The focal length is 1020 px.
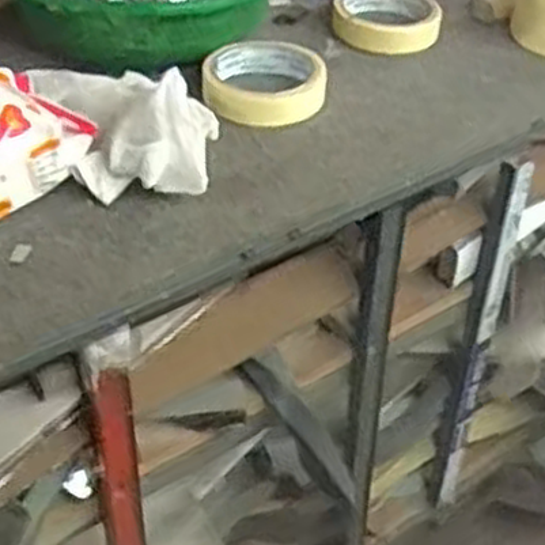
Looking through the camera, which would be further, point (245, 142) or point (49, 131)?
point (245, 142)

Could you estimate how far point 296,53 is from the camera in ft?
2.568

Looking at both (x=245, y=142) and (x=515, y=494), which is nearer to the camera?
(x=245, y=142)

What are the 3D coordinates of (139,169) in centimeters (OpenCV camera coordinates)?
(-8.6, -6.7, 65.7)

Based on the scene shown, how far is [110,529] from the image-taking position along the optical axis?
79.5 centimetres

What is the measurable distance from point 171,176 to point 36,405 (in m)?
0.182

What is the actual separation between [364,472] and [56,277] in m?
0.515

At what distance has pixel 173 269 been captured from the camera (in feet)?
2.009

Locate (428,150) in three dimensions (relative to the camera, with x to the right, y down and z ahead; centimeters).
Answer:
(11.2, -8.8, 72.3)

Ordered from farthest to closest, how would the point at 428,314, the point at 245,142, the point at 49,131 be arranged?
the point at 428,314 > the point at 245,142 > the point at 49,131

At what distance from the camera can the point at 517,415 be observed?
48.89 inches

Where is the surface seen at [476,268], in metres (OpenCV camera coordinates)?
(0.193, -0.004, 0.962)

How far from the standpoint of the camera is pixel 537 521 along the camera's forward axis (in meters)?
1.554

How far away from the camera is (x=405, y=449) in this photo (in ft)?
3.588

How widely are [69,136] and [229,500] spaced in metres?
0.501

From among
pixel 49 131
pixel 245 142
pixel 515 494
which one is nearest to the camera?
pixel 49 131

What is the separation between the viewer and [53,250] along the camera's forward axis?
62.0 cm

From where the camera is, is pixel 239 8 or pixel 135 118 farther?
pixel 239 8

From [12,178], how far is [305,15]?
367 millimetres

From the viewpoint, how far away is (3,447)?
0.657 meters

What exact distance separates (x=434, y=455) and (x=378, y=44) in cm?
50.5

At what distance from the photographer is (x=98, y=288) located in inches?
23.16

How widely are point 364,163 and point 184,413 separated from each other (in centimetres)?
25.5
